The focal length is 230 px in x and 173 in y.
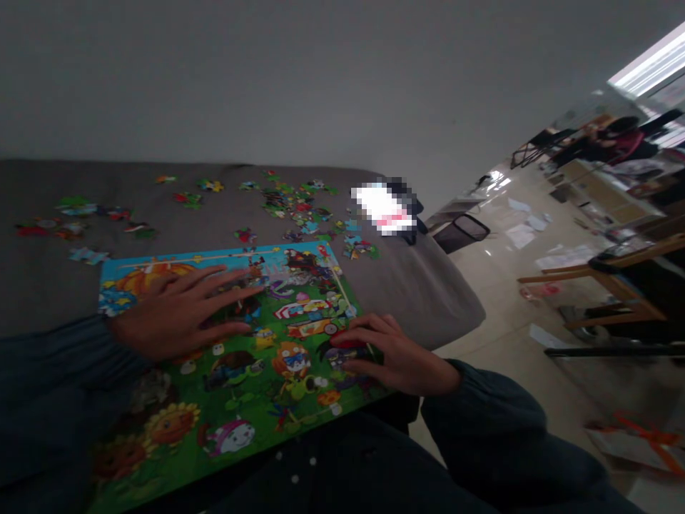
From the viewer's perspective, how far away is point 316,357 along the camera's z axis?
282mm

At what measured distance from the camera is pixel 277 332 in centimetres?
28.5

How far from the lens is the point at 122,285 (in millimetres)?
261

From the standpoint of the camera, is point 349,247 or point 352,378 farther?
point 349,247

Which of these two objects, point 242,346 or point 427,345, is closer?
point 242,346

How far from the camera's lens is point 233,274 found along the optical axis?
0.913 ft

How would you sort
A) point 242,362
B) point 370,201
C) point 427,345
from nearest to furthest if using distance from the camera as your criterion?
1. point 242,362
2. point 427,345
3. point 370,201

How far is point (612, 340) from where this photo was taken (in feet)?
5.41

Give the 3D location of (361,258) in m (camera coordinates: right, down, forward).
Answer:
(0.032, 0.004, 0.404)

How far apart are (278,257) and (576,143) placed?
5.71 metres

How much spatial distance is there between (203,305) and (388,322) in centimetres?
22.2

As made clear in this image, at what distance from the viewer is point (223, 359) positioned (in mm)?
251

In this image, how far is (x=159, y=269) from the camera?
28.4cm

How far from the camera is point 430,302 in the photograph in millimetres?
392

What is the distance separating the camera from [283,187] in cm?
44.2

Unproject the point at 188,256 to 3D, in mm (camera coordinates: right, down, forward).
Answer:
(-213, -2, 308)

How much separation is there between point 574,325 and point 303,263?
204.7 cm

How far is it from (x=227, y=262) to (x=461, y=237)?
1.34 metres

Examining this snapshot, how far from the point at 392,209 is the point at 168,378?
510mm

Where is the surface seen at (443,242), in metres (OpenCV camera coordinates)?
(0.617, -0.122, 1.429)

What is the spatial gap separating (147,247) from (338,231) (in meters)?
0.29

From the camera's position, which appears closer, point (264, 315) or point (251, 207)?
point (264, 315)

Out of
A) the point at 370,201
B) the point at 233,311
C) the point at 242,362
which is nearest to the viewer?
the point at 242,362
